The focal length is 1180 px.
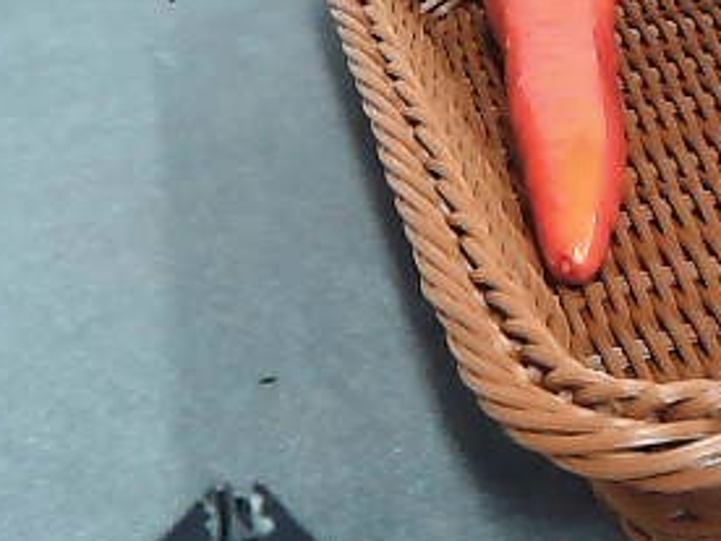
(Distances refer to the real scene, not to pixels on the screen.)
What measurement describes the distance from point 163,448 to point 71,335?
56 mm

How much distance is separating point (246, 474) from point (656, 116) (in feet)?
0.511

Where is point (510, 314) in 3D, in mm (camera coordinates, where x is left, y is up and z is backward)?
(-26, -8, -212)

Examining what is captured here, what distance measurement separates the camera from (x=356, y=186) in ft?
1.167

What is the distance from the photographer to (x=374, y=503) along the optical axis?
261 mm

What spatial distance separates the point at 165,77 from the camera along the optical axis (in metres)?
0.431

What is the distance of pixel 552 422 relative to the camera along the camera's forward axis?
0.641ft

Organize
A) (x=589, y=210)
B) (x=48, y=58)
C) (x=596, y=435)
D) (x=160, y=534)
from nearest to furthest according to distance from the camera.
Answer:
(x=596, y=435) < (x=160, y=534) < (x=589, y=210) < (x=48, y=58)

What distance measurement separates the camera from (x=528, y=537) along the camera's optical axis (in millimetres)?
248

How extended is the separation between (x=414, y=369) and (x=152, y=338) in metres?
0.073

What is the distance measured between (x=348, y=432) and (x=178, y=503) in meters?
0.043

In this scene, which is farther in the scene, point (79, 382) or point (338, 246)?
point (338, 246)

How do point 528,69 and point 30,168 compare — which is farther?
point 30,168

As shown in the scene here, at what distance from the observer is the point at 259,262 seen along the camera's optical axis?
1.097 ft

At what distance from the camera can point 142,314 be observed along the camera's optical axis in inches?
12.77

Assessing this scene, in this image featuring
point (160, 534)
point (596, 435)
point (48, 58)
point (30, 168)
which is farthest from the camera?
point (48, 58)

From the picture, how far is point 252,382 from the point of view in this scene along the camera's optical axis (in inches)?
11.68

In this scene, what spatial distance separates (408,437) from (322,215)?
0.307 ft

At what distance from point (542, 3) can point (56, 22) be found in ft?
0.765

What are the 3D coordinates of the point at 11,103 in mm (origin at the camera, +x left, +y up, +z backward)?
(130, 63, -434)

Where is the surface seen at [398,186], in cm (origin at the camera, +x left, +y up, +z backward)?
(-0.8, 1.7, -24.3)

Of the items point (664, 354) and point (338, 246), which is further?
point (338, 246)

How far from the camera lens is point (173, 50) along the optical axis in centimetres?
44.5
